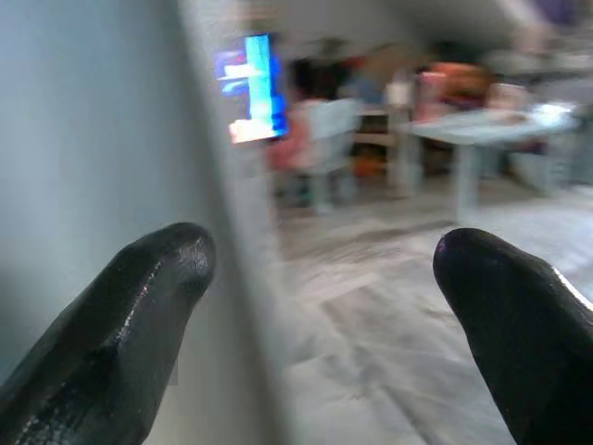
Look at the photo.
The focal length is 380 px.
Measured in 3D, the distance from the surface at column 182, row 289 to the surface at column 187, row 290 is 3 mm.
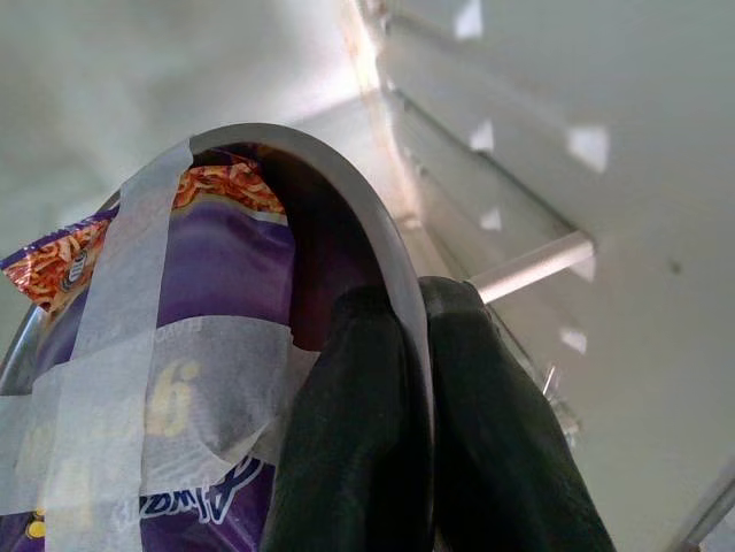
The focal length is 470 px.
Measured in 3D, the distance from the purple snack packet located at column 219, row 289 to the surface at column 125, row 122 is 267 mm.
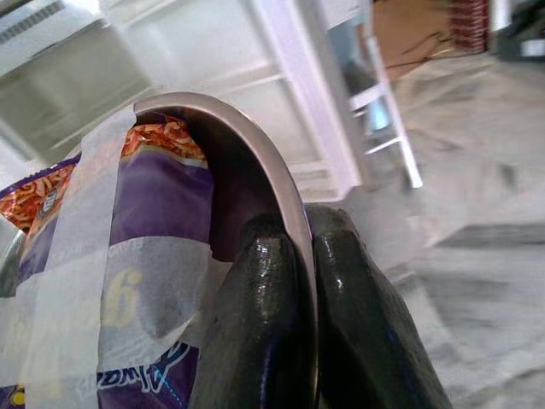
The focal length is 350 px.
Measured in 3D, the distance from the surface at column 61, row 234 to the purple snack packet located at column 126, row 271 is 40 mm.
